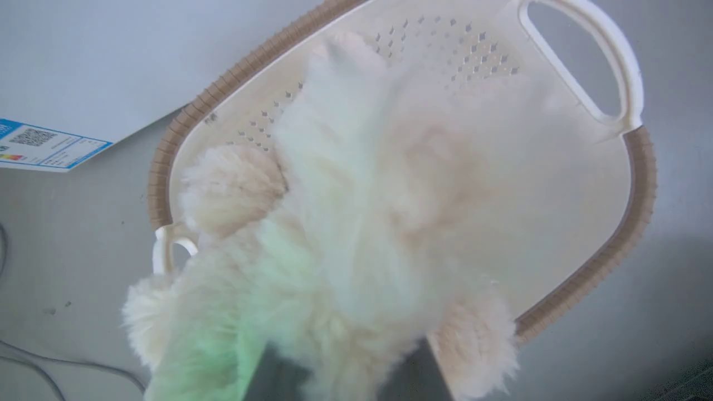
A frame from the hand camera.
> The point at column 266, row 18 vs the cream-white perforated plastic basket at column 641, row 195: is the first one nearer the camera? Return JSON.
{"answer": false}
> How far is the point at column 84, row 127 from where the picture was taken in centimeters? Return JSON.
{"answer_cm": 28.9}
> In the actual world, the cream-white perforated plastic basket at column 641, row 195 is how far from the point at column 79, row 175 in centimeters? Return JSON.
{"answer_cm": 59.3}
